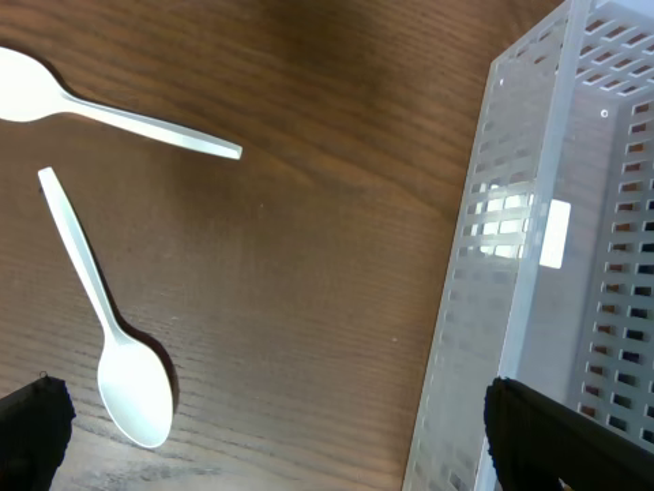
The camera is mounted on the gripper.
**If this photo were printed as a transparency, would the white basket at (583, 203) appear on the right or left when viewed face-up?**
right

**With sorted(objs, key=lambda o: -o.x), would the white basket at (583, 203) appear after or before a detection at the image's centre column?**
before

